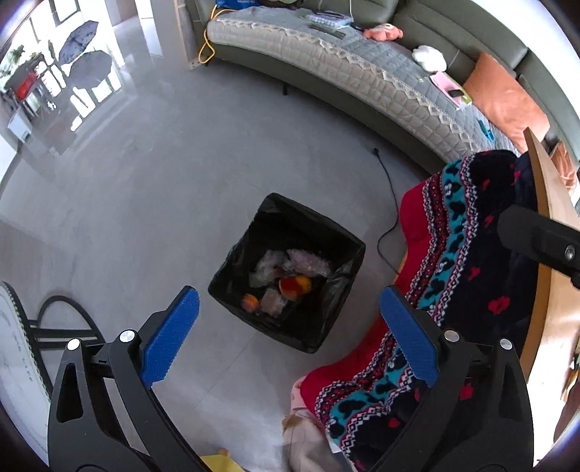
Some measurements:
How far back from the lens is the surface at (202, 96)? That's 1.030 metres.
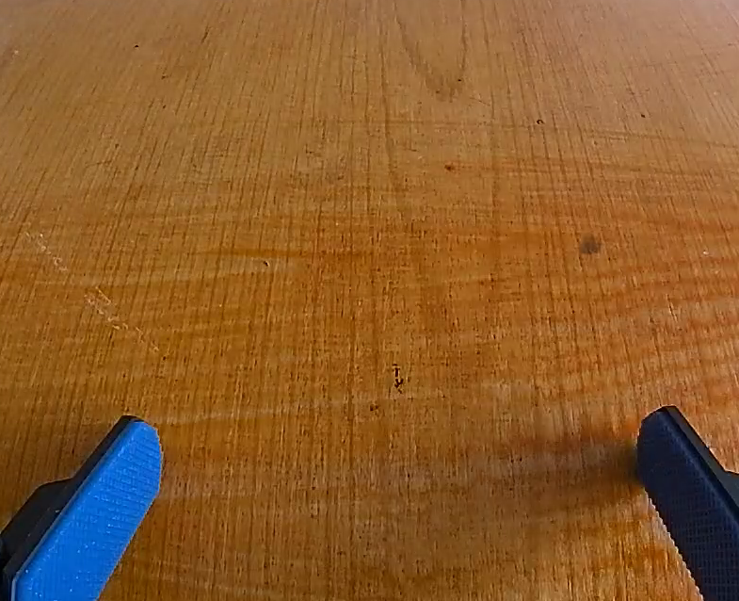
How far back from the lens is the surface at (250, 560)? That's 0.104 metres.
